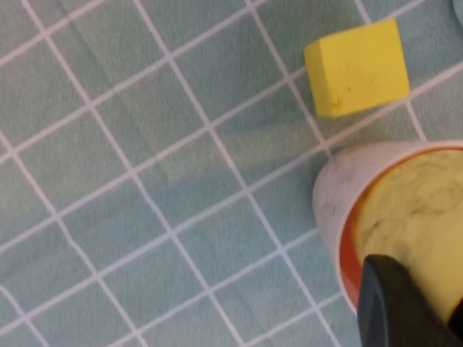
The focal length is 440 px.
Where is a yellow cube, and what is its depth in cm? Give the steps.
Location: (356, 65)
Endpoints: (310, 81), (403, 57)
Size in pixels = √((403 - 310)² + (81 - 57)²) = 96 px
Actual size ≈ 4.5 cm
Depth = focal length × actual size / size in pixels = 440 × 4.5 / 96 = 20.6 cm
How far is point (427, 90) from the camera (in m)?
0.234
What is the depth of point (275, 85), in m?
0.230
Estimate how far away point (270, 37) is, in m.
0.226
